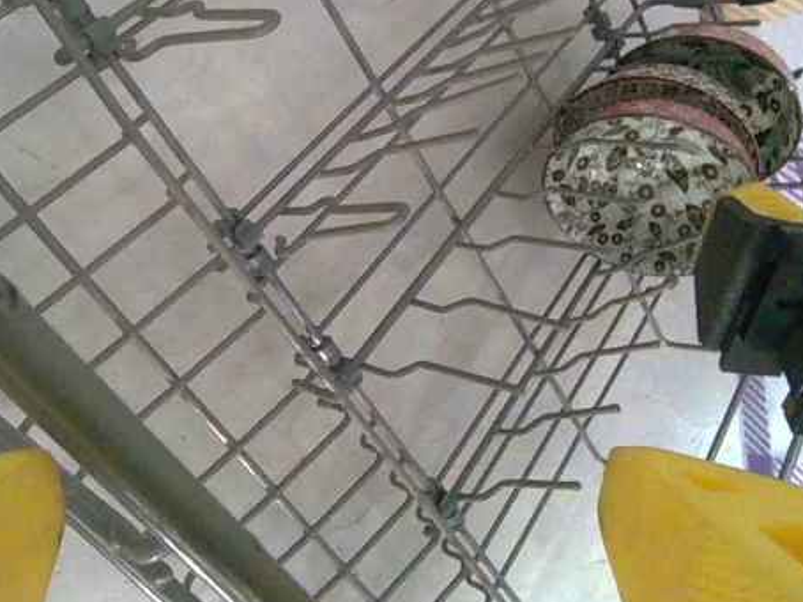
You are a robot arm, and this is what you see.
(1) State the distance between the gripper fingertips and the dark floral bowl at (635, 185). [m] Reply in plain English.
Solution: Looks like 0.347 m.
